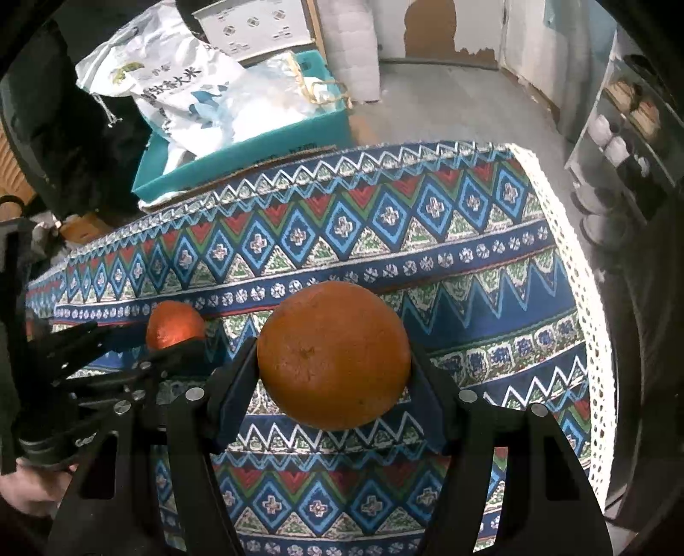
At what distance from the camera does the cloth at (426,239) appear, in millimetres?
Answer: Looks like 187 mm.
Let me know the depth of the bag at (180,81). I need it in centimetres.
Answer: Depth: 30.6 cm.
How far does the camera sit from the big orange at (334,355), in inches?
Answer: Around 3.3 in.
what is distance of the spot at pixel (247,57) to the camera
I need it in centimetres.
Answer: 40.1 cm from the camera.
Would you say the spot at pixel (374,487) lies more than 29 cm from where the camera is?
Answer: No.
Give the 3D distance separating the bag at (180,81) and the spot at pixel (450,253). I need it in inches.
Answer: The distance is about 19.3 in.
